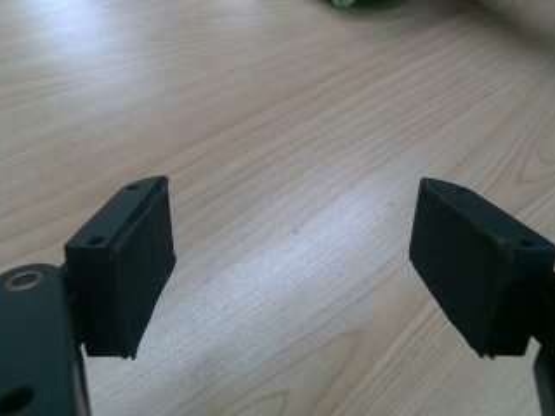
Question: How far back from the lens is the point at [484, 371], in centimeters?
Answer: around 15.7cm

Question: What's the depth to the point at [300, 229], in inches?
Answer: around 7.4in

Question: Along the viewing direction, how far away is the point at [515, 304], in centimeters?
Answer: around 7.5cm

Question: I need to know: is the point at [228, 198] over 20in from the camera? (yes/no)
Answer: no

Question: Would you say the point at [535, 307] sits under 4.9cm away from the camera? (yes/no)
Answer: no

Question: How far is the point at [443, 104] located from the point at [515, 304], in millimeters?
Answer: around 211mm

